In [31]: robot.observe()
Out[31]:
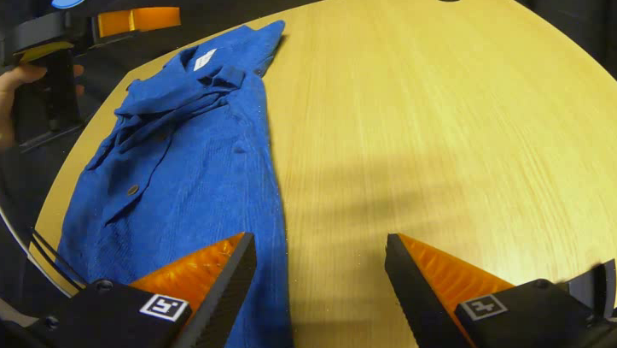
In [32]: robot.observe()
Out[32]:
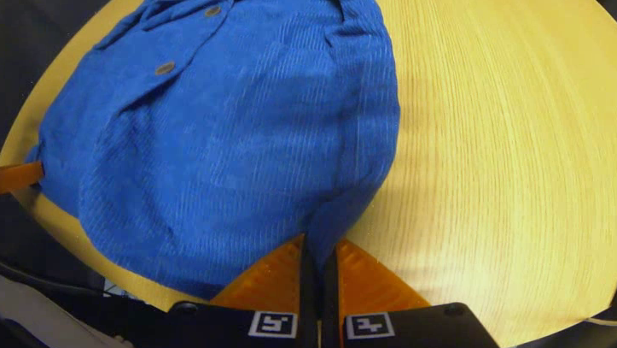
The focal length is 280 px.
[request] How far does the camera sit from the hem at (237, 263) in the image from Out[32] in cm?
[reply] 15.0 centimetres
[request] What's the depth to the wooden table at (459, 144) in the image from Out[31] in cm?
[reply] 21.9 centimetres
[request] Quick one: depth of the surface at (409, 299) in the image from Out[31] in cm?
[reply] 10.6 centimetres
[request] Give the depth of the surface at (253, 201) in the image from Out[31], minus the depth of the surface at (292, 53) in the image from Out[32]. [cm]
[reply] 3.8 centimetres
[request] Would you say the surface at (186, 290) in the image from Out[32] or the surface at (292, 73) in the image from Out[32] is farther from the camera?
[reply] the surface at (292, 73) in the image from Out[32]
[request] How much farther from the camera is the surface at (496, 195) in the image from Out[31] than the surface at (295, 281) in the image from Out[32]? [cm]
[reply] 7.4 centimetres
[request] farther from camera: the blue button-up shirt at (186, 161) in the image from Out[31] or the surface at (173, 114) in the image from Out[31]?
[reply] the surface at (173, 114) in the image from Out[31]
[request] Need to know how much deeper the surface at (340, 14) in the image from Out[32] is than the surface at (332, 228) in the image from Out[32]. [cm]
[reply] 6.8 centimetres
